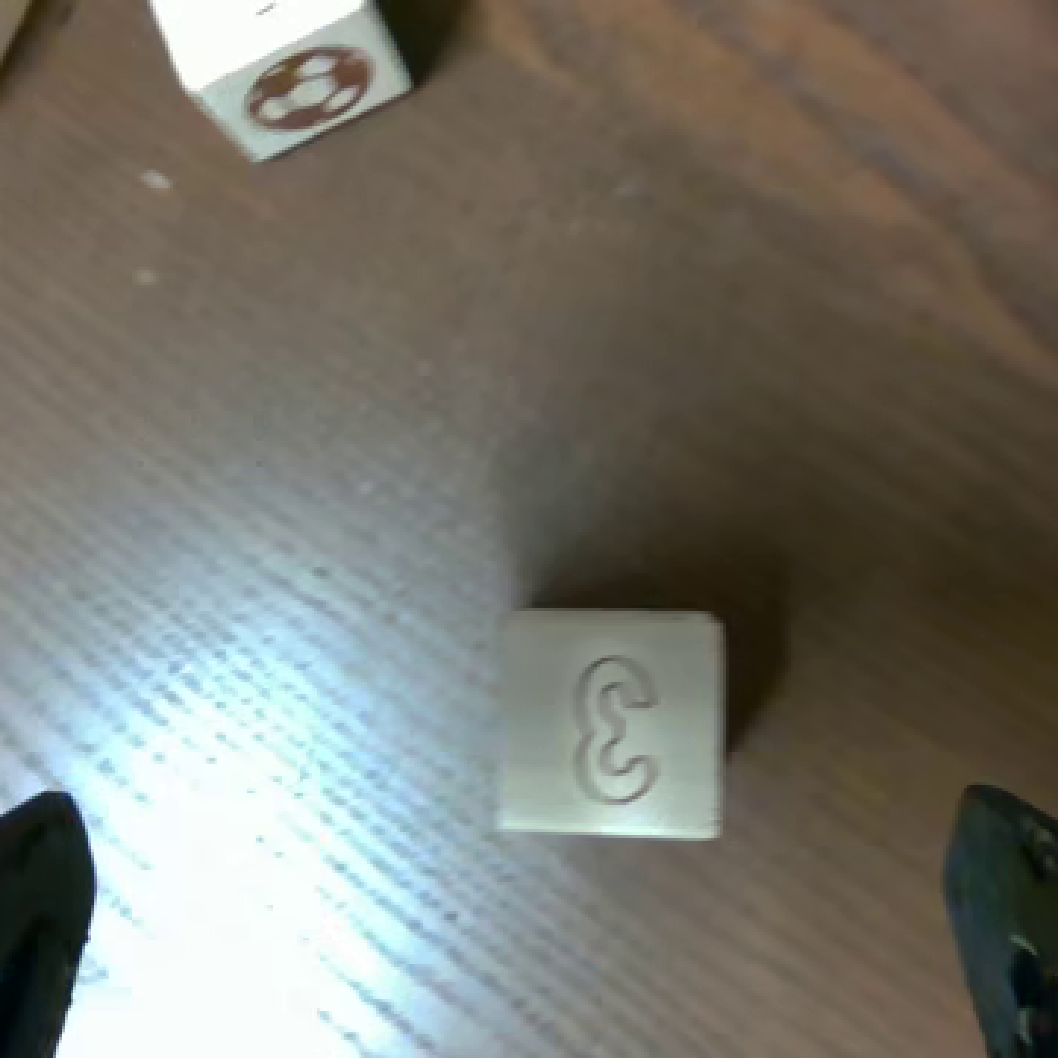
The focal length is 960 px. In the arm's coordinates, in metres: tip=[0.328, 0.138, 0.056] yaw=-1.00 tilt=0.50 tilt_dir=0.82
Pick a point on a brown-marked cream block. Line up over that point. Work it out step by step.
Brown-marked cream block: at (609, 680)
Going straight down, the gripper lands at: (535, 789)
Gap right in the picture ≈ 0.011 m
Gap up in the picture ≈ 0.015 m
Picture right, in the arm's axes = (cos(yaw), sin(yaw)) = (cos(-1.00), sin(-1.00)) = (0.540, -0.841)
Picture up, in the arm's axes = (-sin(yaw), cos(yaw)) = (0.841, 0.540)
Move = gap right · picture right + gap up · picture up = 0.011 · (0.540, -0.841) + 0.015 · (0.841, 0.540) = (0.019, -0.001) m
Target = tip + move = (0.328, 0.138) + (0.019, -0.001) = (0.347, 0.137) m
Distance to move = √(0.019² + (-0.001)²) = 0.019 m
Already lined up (within 0.02 m)? 0.019 < 0.02, so yes
